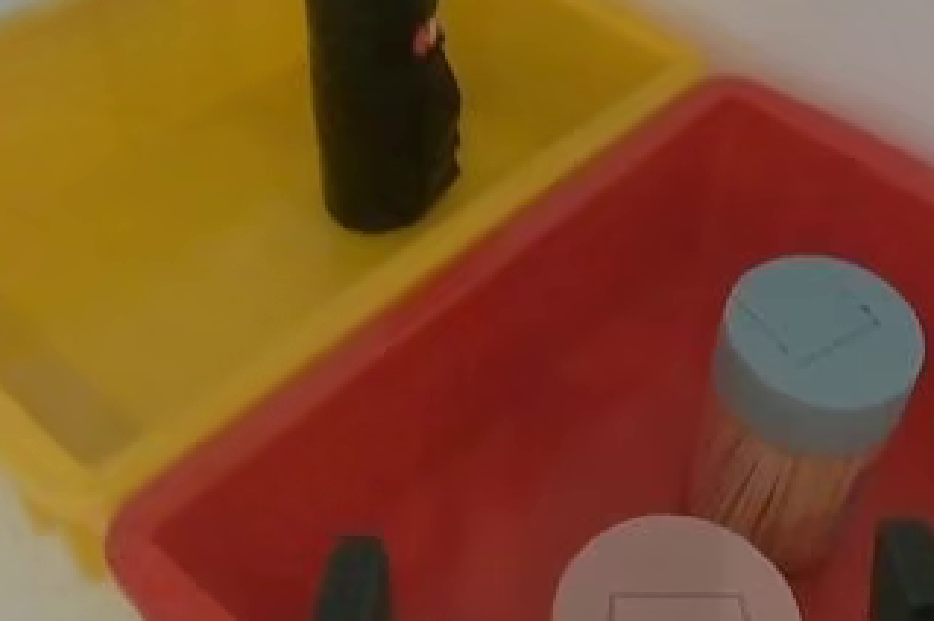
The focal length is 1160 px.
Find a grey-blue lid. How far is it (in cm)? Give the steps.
Pixel: (821, 350)
Edges: (720, 331), (916, 380)
Span in pixels = √((916 − 720)² + (380 − 331)²) = 202 px
Physical span ≈ 4.9 cm
Distance from the camera = focal length × physical span / span in pixels = 1160 × 4.9 / 202 = 28.1 cm
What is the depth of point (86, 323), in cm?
38.6
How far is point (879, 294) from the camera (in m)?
0.299
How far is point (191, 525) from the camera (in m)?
0.265
